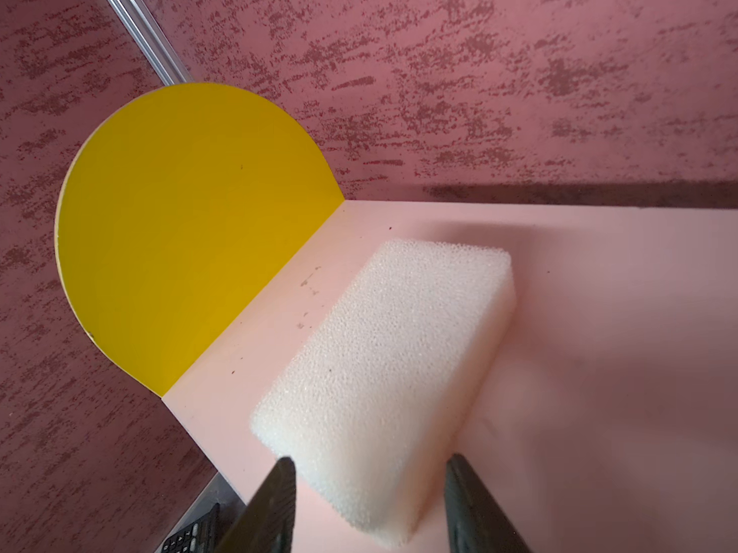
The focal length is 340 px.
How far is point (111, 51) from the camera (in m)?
0.503
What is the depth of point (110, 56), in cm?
50.3
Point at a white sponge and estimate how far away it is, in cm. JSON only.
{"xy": [362, 410], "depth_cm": 12.1}
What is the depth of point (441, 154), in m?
0.350
